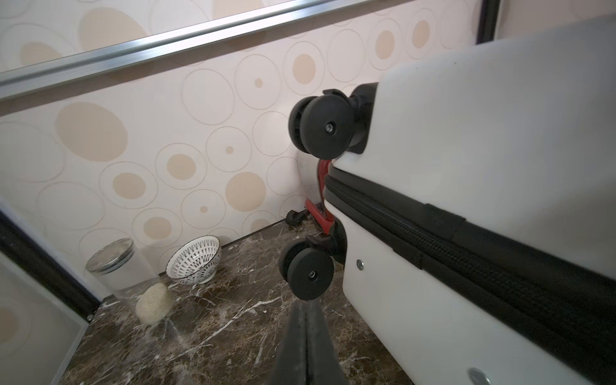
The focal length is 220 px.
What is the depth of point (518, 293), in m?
0.093
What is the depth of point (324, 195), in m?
0.242
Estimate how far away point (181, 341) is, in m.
0.375
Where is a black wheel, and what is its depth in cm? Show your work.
Position in the image: (311, 268)
Endpoints: (293, 292), (327, 254)
Size in the image = √((327 − 293)² + (292 − 254)²) = 51 px
Actual size ≈ 5.5 cm
Depth = focal length × actual size / size in the image = 220 × 5.5 / 51 = 23.7 cm
